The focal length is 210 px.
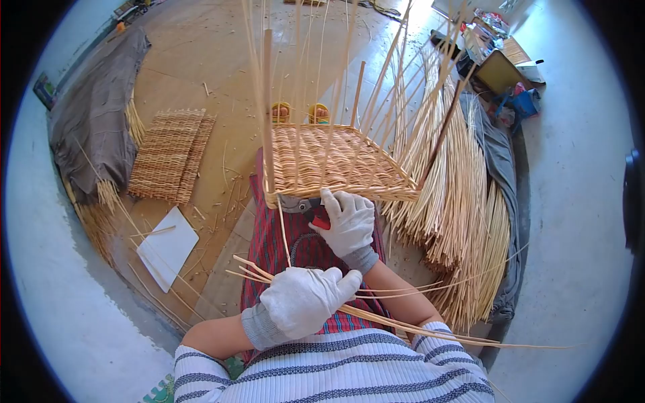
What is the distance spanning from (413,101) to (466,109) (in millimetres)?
554

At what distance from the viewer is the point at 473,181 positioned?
989mm

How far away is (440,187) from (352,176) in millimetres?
662

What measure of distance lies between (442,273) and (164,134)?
1.657 metres

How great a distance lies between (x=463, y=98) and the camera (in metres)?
1.296

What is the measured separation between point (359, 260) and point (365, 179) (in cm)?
23.1

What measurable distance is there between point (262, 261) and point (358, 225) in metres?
0.240

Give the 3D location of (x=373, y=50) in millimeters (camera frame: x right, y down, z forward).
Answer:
(382, -1160, 1243)

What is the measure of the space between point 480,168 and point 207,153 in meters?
1.611

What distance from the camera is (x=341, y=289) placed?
0.235 metres

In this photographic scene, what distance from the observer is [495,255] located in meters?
0.875

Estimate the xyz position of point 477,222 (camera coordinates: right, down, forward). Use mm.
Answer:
(866, 117, 922)

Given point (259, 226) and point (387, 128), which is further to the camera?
point (387, 128)

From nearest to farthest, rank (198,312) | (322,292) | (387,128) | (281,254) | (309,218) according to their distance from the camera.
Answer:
(322,292) → (309,218) → (281,254) → (198,312) → (387,128)

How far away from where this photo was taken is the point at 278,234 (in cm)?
48.1

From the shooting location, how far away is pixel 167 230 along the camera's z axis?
0.759m

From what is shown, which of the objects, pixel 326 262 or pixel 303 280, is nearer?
pixel 303 280

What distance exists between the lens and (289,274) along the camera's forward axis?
0.253 m

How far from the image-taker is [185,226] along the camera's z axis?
784mm

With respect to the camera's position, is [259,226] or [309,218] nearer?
[309,218]

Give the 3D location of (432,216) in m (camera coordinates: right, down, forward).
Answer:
(0.504, 0.072, 0.869)

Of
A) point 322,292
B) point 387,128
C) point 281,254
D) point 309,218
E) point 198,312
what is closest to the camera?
point 322,292

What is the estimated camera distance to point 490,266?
878 millimetres
